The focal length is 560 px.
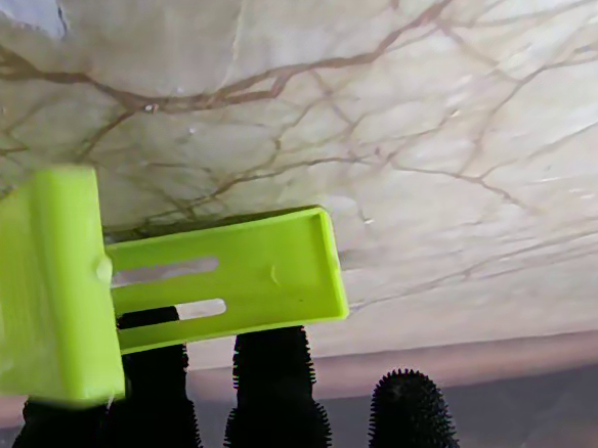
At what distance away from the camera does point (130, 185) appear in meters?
0.114

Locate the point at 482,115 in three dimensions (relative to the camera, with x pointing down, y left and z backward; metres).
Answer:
(-0.020, -0.032, -0.113)

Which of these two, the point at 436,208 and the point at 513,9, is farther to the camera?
the point at 436,208

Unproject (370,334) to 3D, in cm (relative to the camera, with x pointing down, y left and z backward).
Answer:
(7.0, -4.1, -36.6)

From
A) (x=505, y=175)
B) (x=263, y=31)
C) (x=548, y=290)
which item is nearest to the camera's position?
(x=263, y=31)

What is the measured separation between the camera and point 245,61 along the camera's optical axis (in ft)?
0.273

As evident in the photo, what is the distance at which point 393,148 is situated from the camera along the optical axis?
0.119 metres

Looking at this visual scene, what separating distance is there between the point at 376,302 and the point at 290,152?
163mm

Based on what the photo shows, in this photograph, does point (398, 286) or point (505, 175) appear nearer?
point (505, 175)

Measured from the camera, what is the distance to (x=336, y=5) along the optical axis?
3.00 inches

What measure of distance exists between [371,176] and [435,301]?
0.542 ft

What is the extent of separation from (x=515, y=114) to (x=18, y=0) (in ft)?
0.289

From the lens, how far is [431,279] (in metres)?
0.237

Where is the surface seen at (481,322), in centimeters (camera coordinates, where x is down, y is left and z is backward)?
(6.0, -10.5, -36.8)

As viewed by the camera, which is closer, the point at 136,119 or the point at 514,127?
the point at 136,119

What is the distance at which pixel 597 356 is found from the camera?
1.533 feet

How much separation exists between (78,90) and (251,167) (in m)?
0.043

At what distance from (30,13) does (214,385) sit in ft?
1.373

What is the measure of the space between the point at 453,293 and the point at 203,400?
0.254 m

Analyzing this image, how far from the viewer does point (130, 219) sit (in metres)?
0.130

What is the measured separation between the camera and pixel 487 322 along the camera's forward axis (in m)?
0.370

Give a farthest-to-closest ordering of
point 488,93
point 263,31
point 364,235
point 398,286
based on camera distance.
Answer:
point 398,286 → point 364,235 → point 488,93 → point 263,31

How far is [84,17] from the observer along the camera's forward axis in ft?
0.222
